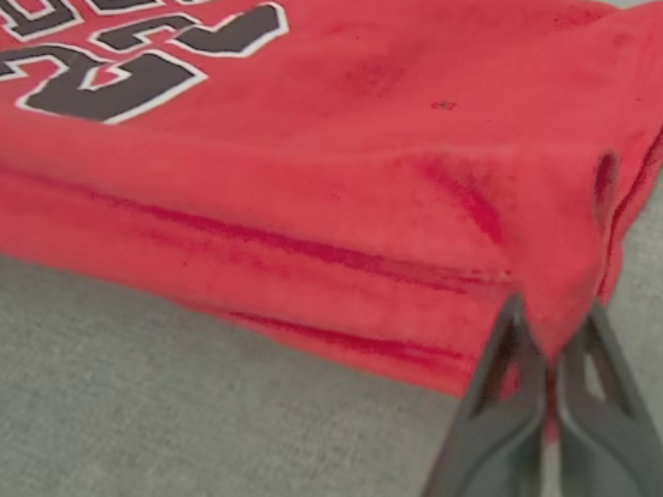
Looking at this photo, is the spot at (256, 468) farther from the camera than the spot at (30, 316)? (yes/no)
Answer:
no
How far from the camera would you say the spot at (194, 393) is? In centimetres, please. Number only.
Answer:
19.9
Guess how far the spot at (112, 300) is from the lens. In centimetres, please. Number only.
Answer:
22.6
